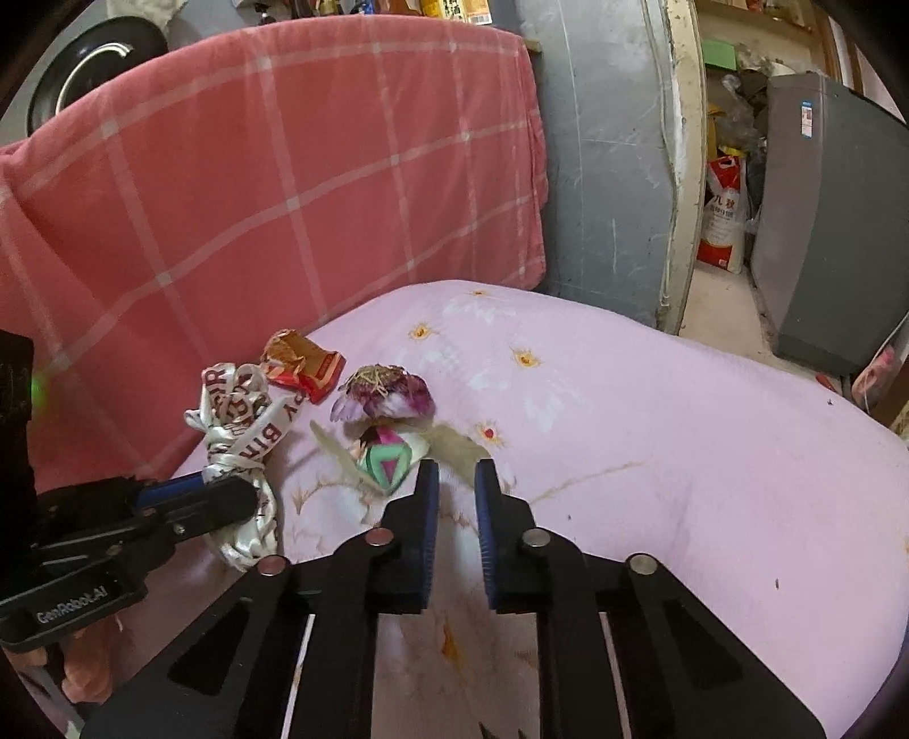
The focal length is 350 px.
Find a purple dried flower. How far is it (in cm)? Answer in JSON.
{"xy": [376, 391], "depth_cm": 14.9}
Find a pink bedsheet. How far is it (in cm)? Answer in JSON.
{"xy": [254, 183], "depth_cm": 17.3}
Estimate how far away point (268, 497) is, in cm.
13.5
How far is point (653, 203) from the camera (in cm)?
43.7
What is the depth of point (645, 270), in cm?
52.6
